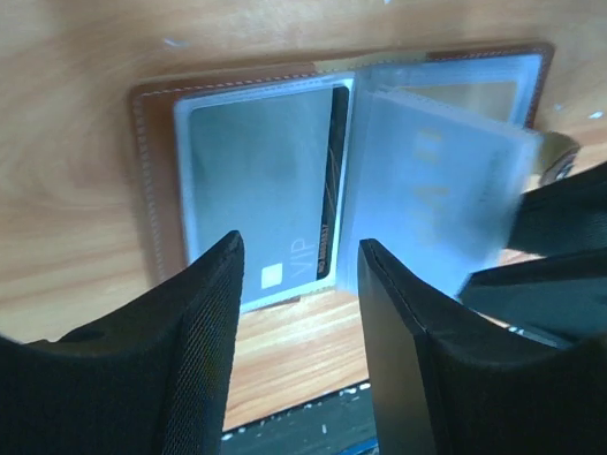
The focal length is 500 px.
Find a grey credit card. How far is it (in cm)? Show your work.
Location: (262, 150)
Opposite edges: (183, 202), (340, 189)
Apparent span = √((340 − 183)² + (202 − 189)²) = 158 px
Real span ≈ 5.6 cm
Distance = focal length × real span / apparent span = 500 × 5.6 / 158 = 17.7 cm
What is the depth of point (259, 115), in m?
0.159
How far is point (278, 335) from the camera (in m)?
0.228
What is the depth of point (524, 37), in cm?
18.7
